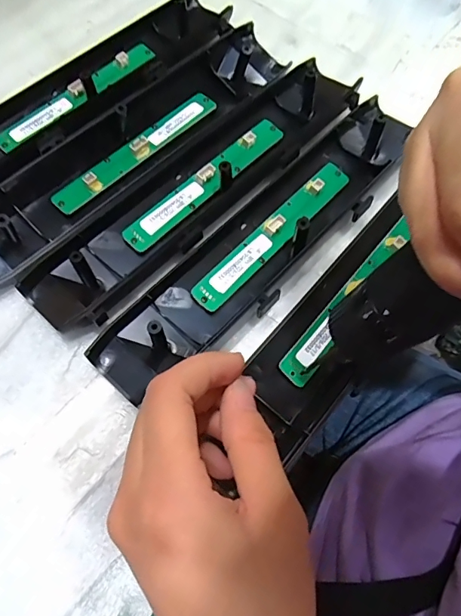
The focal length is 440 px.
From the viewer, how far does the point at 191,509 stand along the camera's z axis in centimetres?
13.8

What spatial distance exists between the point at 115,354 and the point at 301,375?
0.346 feet

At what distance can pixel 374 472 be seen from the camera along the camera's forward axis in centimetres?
36.5

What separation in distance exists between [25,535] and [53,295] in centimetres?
12.9

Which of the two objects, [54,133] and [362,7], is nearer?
[54,133]

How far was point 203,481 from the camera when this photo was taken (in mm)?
146

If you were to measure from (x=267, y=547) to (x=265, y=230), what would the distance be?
7.38 inches

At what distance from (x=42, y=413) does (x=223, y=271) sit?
0.429ft

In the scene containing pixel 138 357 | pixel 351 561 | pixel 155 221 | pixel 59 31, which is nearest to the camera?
pixel 138 357

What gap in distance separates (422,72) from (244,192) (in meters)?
0.200

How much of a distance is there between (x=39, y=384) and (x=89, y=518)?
77 mm

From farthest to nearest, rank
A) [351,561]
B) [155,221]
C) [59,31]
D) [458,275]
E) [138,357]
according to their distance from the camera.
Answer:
[59,31]
[351,561]
[155,221]
[138,357]
[458,275]

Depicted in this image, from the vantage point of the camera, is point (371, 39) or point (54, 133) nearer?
point (54, 133)

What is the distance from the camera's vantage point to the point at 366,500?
0.355 meters

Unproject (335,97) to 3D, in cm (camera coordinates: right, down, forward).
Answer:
(7.8, -15.7, 34.2)

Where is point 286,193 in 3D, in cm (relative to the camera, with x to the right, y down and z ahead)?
(3.7, -7.7, 30.4)

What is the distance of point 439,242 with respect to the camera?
132mm

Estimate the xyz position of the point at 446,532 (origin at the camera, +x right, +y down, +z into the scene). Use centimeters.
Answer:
(14.2, 14.8, 29.4)

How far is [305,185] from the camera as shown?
0.301m

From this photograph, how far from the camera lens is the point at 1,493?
0.716 feet

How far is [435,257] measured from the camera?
0.134 m

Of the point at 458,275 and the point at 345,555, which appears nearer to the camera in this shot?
the point at 458,275

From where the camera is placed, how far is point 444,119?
0.453ft
